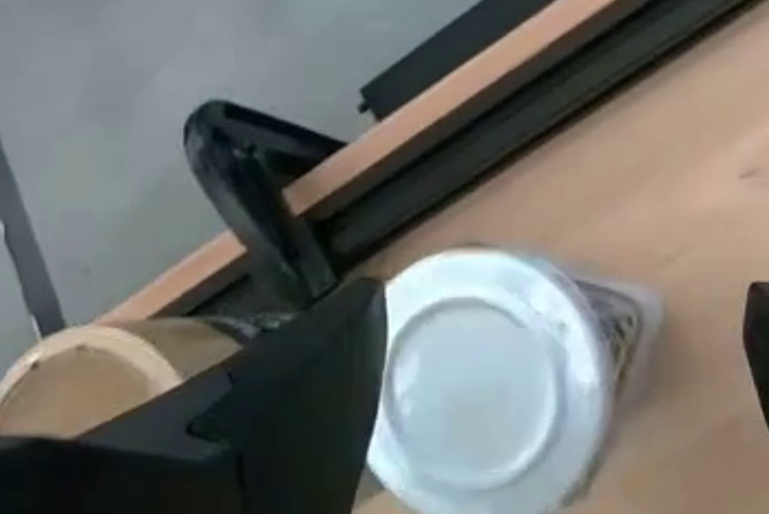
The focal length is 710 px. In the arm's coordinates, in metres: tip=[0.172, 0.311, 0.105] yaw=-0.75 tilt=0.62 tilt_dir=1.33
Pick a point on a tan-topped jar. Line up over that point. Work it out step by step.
Tan-topped jar: at (75, 379)
Where the gripper would land: (557, 315)
Offset right in the image ≈ -0.094 m
Offset up in the image ≈ -0.012 m
Image right, in the arm's axes = (cos(yaw), sin(yaw)) = (cos(-0.75), sin(-0.75)) = (0.732, -0.682)
Image up, in the arm's axes = (-sin(yaw), cos(yaw)) = (0.682, 0.732)
Move = offset right × image right + offset up × image up = -0.094 × (0.732, -0.682) + (-0.012) × (0.682, 0.732) = (-0.077, 0.055) m
Goal = tip + move = (0.172, 0.311) + (-0.077, 0.055) = (0.095, 0.366) m
Distance to move = √((-0.077)² + 0.055²) = 0.095 m
Lined up before moving (within 0.02 m)? 0.095 ≥ 0.02, so no
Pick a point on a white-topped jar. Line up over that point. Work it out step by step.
White-topped jar: at (483, 381)
Where the gripper would land: (557, 315)
Offset right in the image ≈ -0.012 m
Offset up in the image ≈ -0.011 m
Image right, in the arm's axes = (cos(yaw), sin(yaw)) = (cos(-0.75), sin(-0.75)) = (0.732, -0.682)
Image up, in the arm's axes = (-sin(yaw), cos(yaw)) = (0.682, 0.732)
Move = offset right × image right + offset up × image up = -0.012 × (0.732, -0.682) + (-0.011) × (0.682, 0.732) = (-0.016, 0.000) m
Goal = tip + move = (0.172, 0.311) + (-0.016, 0.000) = (0.156, 0.311) m
Distance to move = √((-0.016)² + 0.000²) = 0.016 m
Lined up before moving (within 0.02 m)? 0.016 < 0.02, so yes
